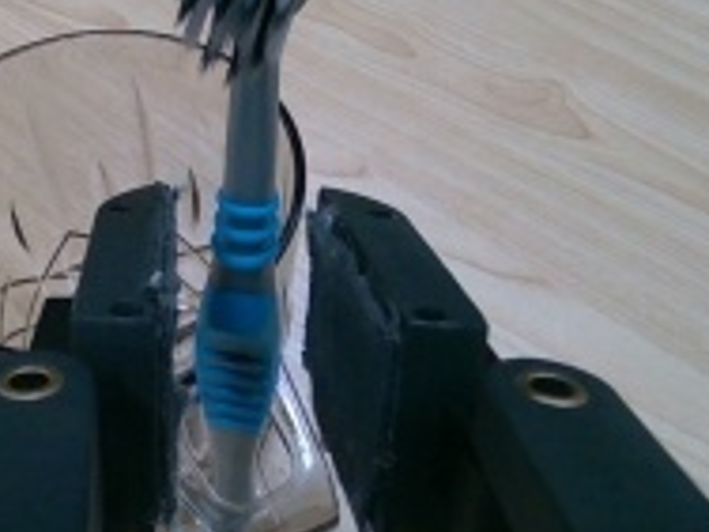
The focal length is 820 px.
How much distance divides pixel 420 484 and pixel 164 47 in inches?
4.37

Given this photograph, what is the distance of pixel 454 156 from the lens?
0.937 ft

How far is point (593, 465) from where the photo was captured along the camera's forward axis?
2.68 inches

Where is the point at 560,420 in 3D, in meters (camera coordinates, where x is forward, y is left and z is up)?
(0.073, -0.016, -0.013)

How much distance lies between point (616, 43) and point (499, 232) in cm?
10.3

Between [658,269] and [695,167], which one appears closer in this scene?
[658,269]

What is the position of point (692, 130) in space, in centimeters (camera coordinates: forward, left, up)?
(30.2, -10.9, 4.6)

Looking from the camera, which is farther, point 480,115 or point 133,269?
point 480,115

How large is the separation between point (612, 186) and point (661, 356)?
0.06m

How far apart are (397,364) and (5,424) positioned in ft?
0.12

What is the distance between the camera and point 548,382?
0.08 metres

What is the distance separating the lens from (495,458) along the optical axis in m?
0.07

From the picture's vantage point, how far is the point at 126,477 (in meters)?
0.08

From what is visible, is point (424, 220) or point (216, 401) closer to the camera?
point (216, 401)

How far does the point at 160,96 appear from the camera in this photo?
17.4 cm

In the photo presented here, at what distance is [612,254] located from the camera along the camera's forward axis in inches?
10.59

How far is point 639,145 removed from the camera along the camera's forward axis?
29.6 cm

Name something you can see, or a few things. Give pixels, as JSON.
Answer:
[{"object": "toothbrush", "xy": [243, 20]}]
